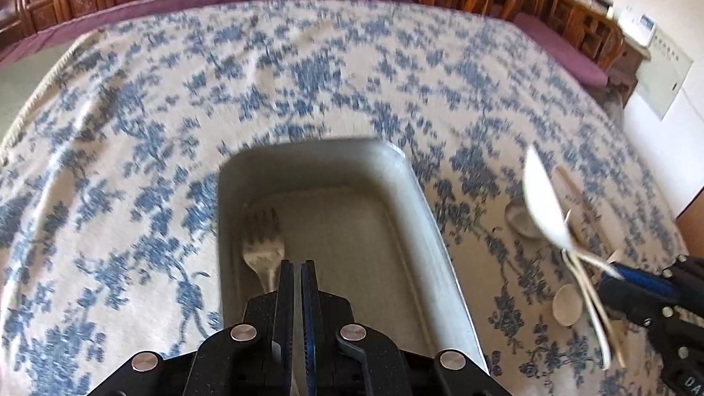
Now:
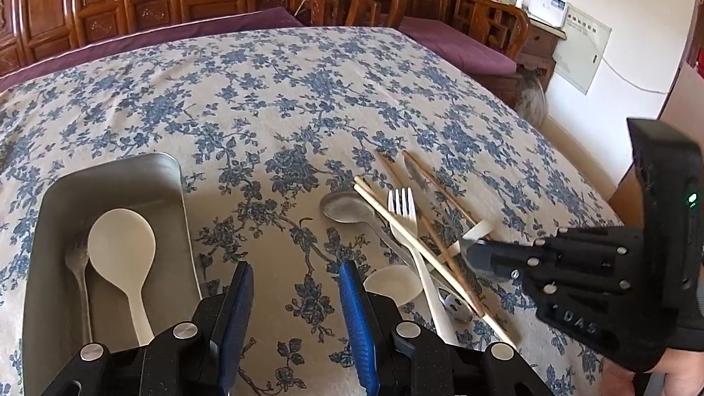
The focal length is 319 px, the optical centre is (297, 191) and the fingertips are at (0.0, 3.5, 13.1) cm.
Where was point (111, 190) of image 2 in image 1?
[293, 170]
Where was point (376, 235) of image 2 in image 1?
[550, 252]
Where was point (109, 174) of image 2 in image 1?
[302, 154]
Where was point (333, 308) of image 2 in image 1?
[523, 322]
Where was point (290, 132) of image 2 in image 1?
[463, 128]
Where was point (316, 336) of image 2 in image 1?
[511, 349]
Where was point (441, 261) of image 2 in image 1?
[594, 285]
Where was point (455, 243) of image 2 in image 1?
[601, 268]
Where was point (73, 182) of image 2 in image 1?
[258, 157]
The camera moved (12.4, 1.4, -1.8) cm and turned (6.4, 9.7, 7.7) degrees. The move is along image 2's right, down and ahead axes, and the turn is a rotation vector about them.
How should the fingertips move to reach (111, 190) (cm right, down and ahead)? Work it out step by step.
Match in image 1: (293, 170)
Lens distortion: too large to triangulate
Depth by eye ≈ 24.0 cm
Right of the camera ≈ -15.9 cm
Down from the camera ≈ -0.1 cm
From the fingertips = (right, down, depth) - fingertips = (-15.9, -0.1, 24.0) - (0.0, 3.5, 13.1) = (-15.9, -3.6, 10.9) cm
Between the fingers? no
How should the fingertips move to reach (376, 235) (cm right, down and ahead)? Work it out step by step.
Match in image 1: (550, 252)
Lens distortion: too large to triangulate
Depth by eye ≈ 25.9 cm
Right of the camera ≈ 6.6 cm
Down from the camera ≈ 3.7 cm
From the fingertips = (right, down, depth) - fingertips = (6.6, 3.7, 25.9) - (0.0, 3.5, 13.1) = (6.6, 0.2, 12.8) cm
Between the fingers? no
